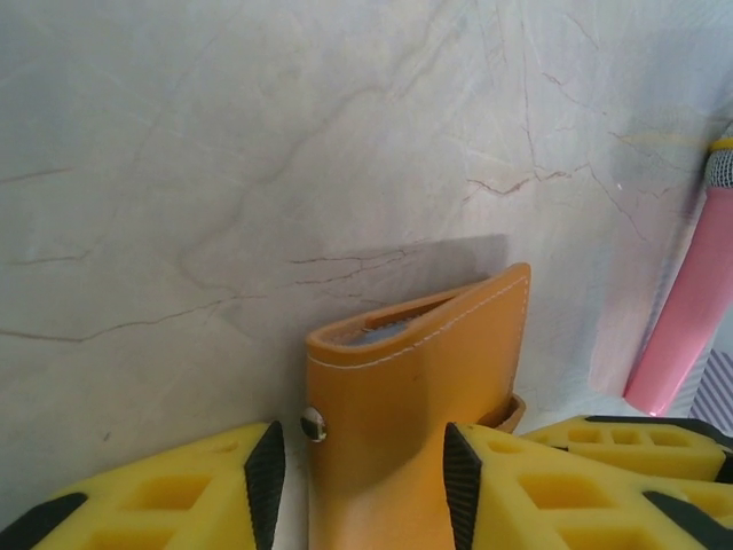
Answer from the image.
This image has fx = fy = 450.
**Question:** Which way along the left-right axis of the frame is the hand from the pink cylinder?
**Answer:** Left

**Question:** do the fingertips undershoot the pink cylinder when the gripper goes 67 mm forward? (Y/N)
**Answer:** Y

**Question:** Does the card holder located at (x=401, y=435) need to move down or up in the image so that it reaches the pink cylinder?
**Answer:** Up

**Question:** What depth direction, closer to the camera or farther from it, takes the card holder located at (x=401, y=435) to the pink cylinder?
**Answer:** Farther

